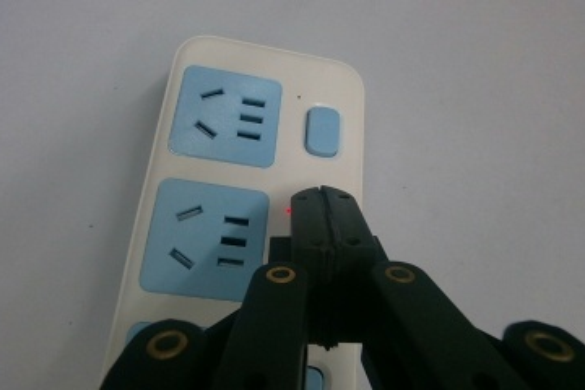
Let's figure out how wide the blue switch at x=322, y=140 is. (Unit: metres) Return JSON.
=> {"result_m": 0.012}
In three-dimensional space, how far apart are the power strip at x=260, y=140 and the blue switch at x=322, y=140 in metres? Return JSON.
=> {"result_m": 0.021}
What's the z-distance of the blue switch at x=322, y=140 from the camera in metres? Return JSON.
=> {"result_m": 0.121}
